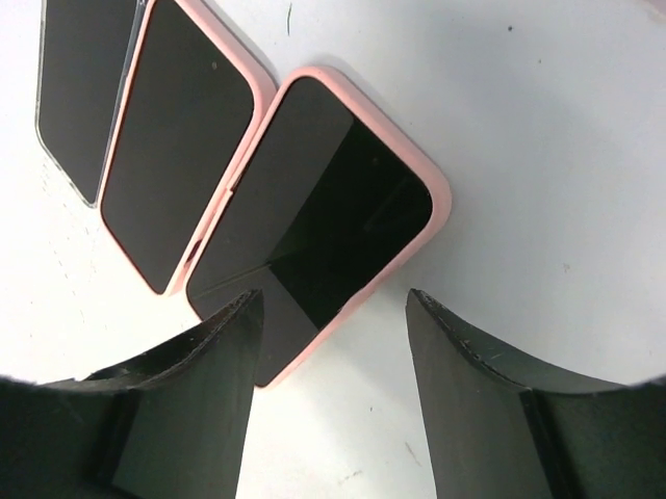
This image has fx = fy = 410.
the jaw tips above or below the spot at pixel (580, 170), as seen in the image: below
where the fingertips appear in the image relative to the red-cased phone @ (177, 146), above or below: below
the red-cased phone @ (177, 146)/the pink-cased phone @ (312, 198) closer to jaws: the pink-cased phone
